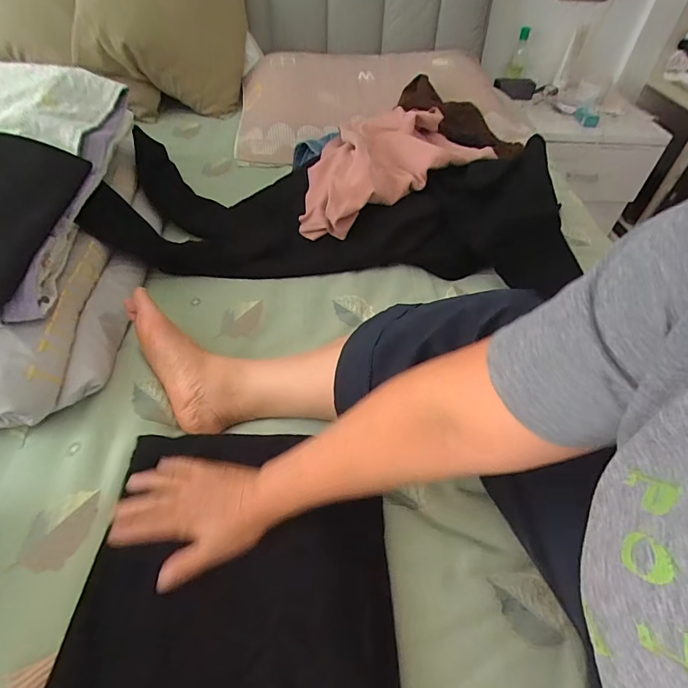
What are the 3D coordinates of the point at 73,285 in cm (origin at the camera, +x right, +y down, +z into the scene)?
(-37.0, -8.0, 59.0)

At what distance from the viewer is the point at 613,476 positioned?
21.6 centimetres

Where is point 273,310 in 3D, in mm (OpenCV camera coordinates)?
(-114, -54, 700)

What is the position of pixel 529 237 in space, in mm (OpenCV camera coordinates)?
(333, -190, 775)

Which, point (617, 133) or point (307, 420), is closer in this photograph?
point (307, 420)

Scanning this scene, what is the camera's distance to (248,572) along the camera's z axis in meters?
0.412

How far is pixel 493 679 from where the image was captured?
0.385m

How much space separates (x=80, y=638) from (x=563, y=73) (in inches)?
73.91

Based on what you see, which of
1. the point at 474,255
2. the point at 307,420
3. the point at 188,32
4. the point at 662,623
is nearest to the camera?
the point at 662,623

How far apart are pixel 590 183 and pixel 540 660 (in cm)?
146.6

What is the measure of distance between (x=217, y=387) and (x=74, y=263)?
275mm

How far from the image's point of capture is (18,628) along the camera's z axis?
1.247 ft

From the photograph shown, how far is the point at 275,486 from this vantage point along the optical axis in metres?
0.404

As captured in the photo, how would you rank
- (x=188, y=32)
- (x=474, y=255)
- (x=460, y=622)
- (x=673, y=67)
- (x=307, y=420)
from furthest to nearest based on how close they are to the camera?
(x=673, y=67), (x=188, y=32), (x=474, y=255), (x=307, y=420), (x=460, y=622)

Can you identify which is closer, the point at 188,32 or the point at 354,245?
the point at 354,245

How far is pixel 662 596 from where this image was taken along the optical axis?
170 millimetres

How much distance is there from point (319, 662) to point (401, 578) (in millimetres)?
106

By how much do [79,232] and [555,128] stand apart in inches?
53.32

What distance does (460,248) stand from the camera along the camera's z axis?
2.588 feet

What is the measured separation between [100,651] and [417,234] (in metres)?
0.707

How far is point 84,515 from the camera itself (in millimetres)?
453

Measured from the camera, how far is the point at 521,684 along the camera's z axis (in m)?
0.386

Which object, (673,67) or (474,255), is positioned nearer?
(474,255)
